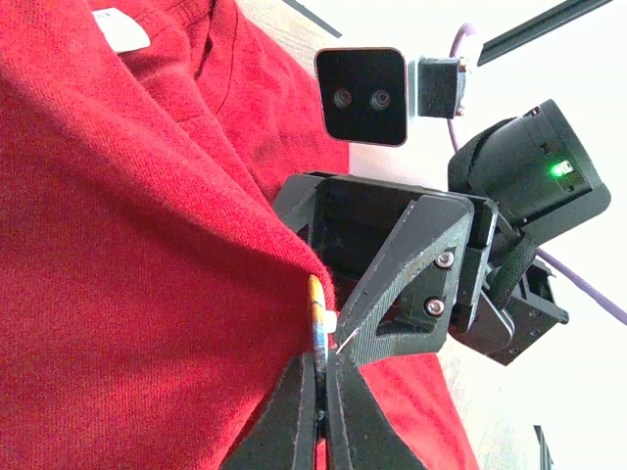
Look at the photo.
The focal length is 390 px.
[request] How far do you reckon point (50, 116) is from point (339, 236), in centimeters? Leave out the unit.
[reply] 12.6
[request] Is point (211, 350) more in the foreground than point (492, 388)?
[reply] yes
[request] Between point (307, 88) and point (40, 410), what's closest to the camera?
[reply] point (40, 410)
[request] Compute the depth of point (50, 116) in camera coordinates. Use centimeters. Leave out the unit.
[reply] 12.2
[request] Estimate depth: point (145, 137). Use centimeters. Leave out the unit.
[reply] 12.9
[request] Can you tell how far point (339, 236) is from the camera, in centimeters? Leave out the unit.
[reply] 19.2
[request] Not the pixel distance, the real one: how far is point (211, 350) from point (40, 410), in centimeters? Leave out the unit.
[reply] 5.4
